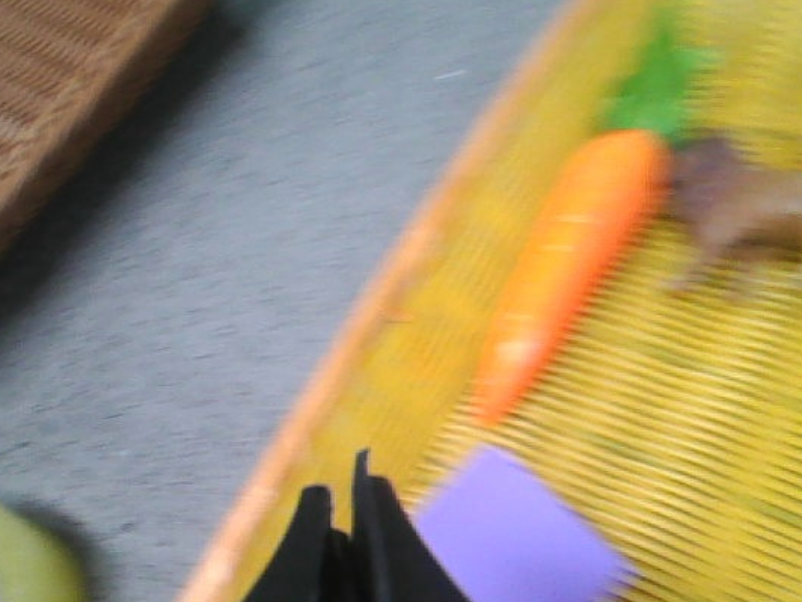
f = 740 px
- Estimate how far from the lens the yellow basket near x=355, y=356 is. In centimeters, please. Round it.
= 28
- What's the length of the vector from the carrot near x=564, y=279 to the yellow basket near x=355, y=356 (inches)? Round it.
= 4
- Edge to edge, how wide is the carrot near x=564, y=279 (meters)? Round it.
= 0.04
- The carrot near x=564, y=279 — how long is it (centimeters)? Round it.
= 17
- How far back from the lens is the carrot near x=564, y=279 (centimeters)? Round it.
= 32
